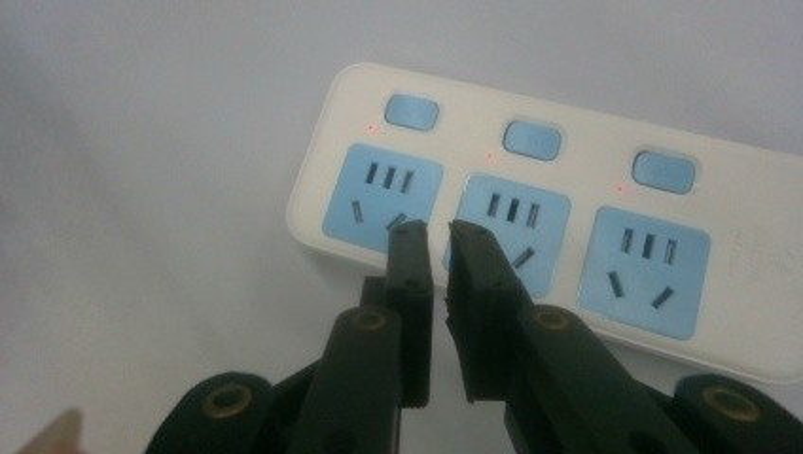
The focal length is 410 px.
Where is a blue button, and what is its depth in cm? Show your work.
Location: (665, 173)
Opposite edges: (633, 165), (694, 178)
Size in pixels = √((694 - 633)² + (178 - 165)²) = 62 px
Actual size ≈ 1.9 cm
Distance = focal length × actual size / size in pixels = 410 × 1.9 / 62 = 12.6 cm
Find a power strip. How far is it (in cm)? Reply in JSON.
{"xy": [639, 212], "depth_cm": 12.8}
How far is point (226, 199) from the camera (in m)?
0.178
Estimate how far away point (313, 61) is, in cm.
18.5
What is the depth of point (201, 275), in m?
0.173
